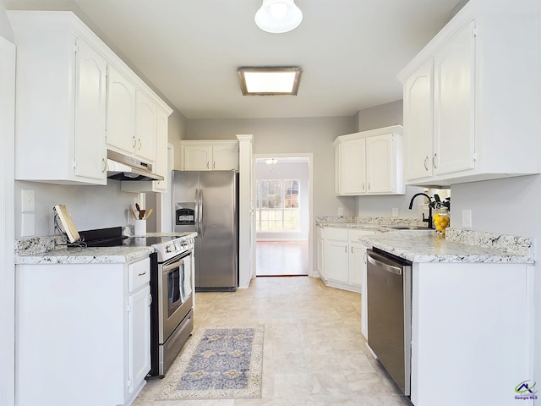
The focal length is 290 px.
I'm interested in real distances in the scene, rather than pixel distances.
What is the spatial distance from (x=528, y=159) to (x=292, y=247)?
7253 mm

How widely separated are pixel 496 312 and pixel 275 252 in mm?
6216

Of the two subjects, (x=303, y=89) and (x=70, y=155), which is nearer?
(x=70, y=155)

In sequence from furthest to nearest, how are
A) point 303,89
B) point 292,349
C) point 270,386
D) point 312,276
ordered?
point 312,276 > point 303,89 > point 292,349 > point 270,386

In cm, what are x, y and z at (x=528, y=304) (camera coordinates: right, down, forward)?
(131, 52, 150)

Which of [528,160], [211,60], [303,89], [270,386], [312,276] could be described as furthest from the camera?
[312,276]

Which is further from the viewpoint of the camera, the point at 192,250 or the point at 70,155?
the point at 192,250

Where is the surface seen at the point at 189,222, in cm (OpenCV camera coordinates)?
(-113, 28, 412)

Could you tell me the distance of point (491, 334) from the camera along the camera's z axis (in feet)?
4.94

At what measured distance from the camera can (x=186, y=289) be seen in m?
2.48

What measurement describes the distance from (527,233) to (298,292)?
286 centimetres

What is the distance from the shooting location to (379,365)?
217cm

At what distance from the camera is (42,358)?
1.62 metres

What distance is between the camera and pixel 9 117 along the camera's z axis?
162 cm

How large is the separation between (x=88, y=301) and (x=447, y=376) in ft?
6.39

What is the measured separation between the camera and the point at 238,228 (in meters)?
4.30

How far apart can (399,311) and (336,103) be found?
3.37 meters

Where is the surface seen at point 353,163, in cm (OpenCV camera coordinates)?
(123, -58, 436)

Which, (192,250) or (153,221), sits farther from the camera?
(153,221)

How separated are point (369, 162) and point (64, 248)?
3656mm

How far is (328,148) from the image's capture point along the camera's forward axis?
16.2ft

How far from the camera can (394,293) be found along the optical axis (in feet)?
5.70

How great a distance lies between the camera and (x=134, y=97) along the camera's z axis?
2.43 meters
